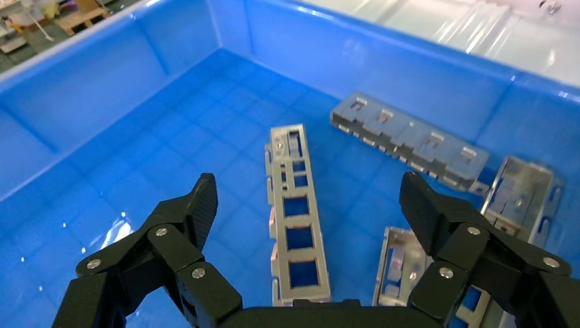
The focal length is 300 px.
From the lens, the blue bin at (123, 88) is about 0.274 m away.
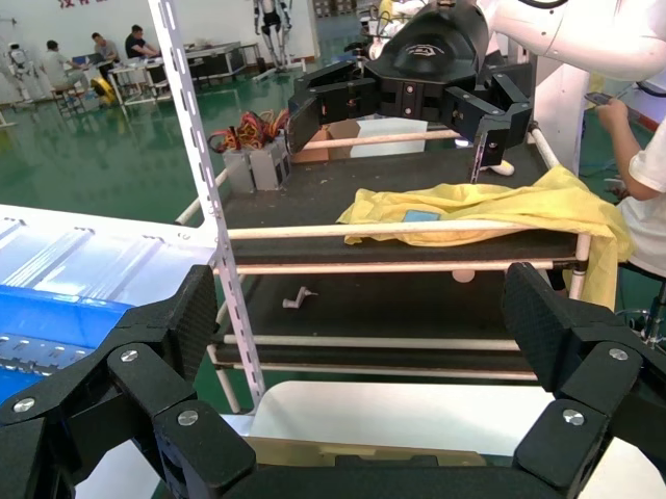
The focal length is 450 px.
From the lens, the cart at (388, 261) is about 1.157 m away.
